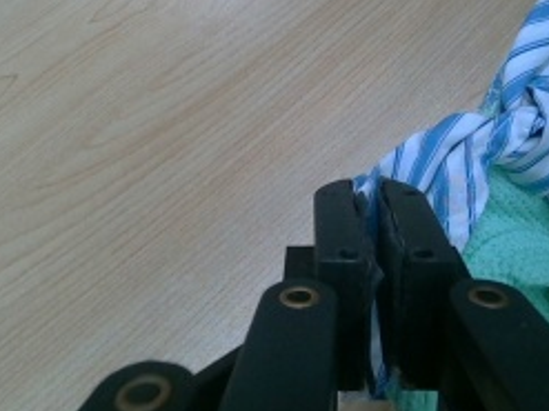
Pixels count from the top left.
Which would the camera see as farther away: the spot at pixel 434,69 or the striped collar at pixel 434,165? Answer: the spot at pixel 434,69
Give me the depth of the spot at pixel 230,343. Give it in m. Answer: roughly 0.155 meters
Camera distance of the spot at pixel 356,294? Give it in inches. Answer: roughly 3.1 inches
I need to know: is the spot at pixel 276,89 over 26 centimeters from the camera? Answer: no
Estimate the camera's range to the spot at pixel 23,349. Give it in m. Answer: roughly 0.161 meters
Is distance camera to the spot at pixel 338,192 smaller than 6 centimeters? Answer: no
